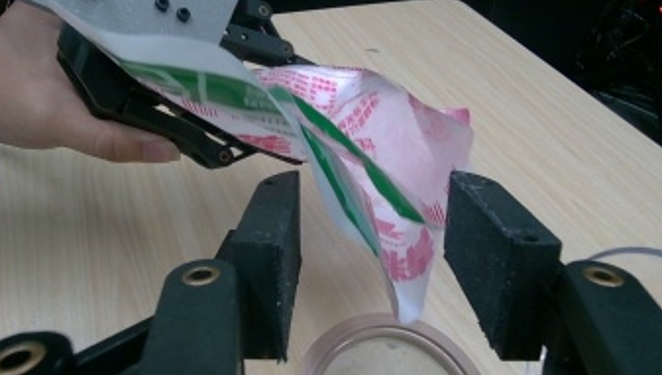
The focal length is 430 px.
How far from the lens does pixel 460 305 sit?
0.29m

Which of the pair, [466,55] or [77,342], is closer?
[77,342]

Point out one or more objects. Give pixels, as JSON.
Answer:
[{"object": "clear cup", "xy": [315, 364]}]

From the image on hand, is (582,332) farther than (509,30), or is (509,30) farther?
(509,30)

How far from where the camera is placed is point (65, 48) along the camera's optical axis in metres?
0.17

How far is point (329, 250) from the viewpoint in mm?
309

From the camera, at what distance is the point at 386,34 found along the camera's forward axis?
535 millimetres

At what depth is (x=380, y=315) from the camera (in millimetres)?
181

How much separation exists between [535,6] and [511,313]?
1.66 m

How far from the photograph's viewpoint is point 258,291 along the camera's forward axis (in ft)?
0.24

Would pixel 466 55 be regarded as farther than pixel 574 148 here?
Yes

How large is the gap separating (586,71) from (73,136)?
6.088 feet

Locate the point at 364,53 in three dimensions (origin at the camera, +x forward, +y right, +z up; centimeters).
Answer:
(49.6, 3.9, 15.7)

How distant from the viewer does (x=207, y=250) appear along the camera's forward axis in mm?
295

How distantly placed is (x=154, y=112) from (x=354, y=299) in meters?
0.17

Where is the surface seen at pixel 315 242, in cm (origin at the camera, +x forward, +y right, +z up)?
(31.2, -1.1, -4.0)

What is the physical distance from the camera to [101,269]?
276 millimetres

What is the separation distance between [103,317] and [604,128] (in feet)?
1.64
